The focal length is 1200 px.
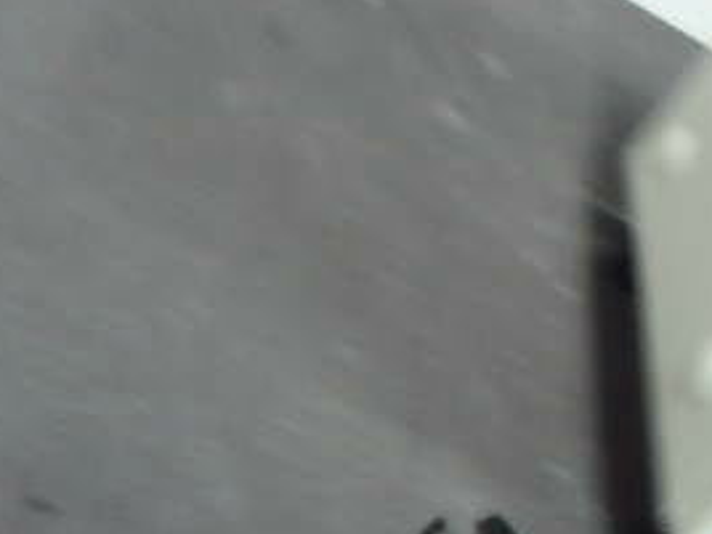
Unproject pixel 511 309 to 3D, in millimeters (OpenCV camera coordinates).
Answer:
(51, 14, 394)

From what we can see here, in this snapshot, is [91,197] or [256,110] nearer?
[91,197]

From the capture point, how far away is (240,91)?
1.352 feet

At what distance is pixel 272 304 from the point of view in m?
0.34

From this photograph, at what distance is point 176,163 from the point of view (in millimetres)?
363

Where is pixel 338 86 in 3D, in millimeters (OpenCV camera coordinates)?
(-6, -67, 450)

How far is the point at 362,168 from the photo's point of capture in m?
0.41

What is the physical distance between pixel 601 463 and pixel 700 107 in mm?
130

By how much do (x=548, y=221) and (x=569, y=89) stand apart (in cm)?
13.1

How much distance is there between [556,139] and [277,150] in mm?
163

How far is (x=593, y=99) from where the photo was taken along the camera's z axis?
569 mm

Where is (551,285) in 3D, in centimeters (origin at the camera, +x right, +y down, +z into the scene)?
(6.8, 0.7, 41.9)

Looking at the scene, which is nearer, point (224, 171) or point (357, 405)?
point (357, 405)

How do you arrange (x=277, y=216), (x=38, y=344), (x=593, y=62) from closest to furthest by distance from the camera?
1. (x=38, y=344)
2. (x=277, y=216)
3. (x=593, y=62)

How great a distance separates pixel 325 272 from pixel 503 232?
96 mm

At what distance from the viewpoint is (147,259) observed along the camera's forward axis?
32.4 cm

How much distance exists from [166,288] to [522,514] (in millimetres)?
111

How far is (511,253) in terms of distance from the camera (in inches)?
16.58

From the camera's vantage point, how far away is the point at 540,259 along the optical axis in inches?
16.88

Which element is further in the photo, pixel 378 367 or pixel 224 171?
pixel 224 171

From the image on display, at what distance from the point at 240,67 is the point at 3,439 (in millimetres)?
199

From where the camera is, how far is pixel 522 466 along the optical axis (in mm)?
335

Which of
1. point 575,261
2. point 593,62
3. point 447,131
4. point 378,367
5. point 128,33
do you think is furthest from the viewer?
point 593,62
